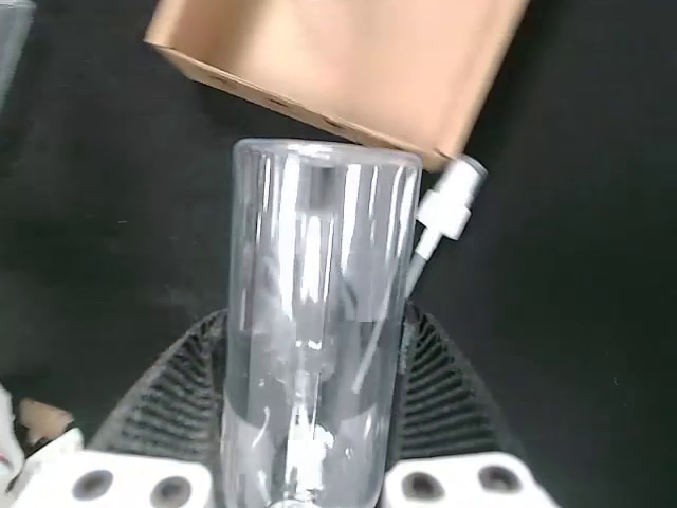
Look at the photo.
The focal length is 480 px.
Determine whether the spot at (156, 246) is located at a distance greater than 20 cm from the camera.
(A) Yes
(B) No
A
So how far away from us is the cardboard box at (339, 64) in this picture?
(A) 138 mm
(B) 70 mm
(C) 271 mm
C
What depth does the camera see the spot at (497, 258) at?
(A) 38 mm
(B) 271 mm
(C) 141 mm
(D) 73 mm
B
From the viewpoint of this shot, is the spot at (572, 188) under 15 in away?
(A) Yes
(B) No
A
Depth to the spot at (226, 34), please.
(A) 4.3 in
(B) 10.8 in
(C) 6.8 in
B
